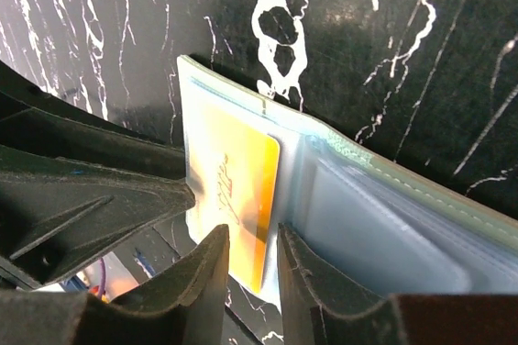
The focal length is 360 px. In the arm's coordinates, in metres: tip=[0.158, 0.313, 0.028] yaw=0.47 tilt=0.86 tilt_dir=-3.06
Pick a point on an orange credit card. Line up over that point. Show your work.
Orange credit card: at (232, 159)
Going straight down, the gripper lands at: (264, 227)
Offset right in the image ~ -0.021 m
Offset up in the image ~ 0.024 m
Image right, in the arm's axes = (cos(yaw), sin(yaw)) = (cos(0.47), sin(0.47)) = (0.892, 0.453)
Image up, in the arm's axes = (-sin(yaw), cos(yaw)) = (-0.453, 0.892)
Move = offset right * image right + offset up * image up = -0.021 * (0.892, 0.453) + 0.024 * (-0.453, 0.892) = (-0.030, 0.012) m
Goal = tip + move = (0.158, 0.313) + (-0.030, 0.012) = (0.128, 0.325) m
Length of the move = sqrt((-0.030)**2 + 0.012**2) = 0.032 m
Lined up before moving (within 0.02 m)? 0.032 >= 0.02, so no
